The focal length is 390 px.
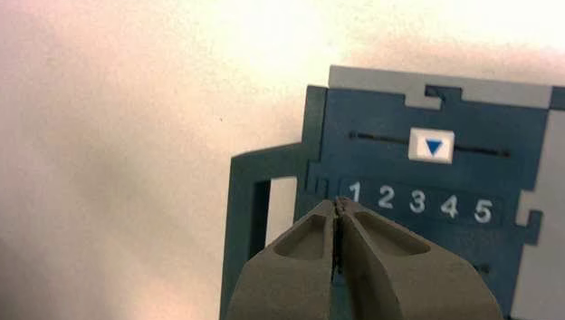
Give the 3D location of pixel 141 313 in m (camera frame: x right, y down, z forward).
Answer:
(-0.120, 0.132, 0.349)

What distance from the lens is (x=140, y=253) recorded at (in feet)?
1.114

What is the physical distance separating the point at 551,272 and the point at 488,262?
0.092 feet

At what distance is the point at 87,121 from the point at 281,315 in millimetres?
315

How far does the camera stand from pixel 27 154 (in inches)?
14.09

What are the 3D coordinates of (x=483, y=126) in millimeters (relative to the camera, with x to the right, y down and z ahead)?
(92, -15, 168)

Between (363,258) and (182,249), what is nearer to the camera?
(363,258)

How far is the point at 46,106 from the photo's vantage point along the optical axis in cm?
34.4

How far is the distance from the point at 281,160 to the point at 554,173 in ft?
0.419

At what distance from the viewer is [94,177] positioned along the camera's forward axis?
34.1cm

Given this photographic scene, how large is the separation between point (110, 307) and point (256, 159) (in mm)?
245

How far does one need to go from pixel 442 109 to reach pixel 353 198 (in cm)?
6.0

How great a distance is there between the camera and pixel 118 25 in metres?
0.313

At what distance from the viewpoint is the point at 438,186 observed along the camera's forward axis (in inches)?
6.99

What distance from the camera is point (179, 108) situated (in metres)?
0.309

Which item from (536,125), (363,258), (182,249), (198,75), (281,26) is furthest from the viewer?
(182,249)

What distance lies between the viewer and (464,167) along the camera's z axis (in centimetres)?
17.3

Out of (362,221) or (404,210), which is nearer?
(362,221)

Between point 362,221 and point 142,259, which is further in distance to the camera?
point 142,259

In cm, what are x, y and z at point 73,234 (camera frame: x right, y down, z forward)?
(-18.2, 6.5, 35.7)

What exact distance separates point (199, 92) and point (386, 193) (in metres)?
0.177

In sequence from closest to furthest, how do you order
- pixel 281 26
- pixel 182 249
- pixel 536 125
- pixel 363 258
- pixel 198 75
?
pixel 363 258 < pixel 536 125 < pixel 281 26 < pixel 198 75 < pixel 182 249

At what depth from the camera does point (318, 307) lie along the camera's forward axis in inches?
2.81
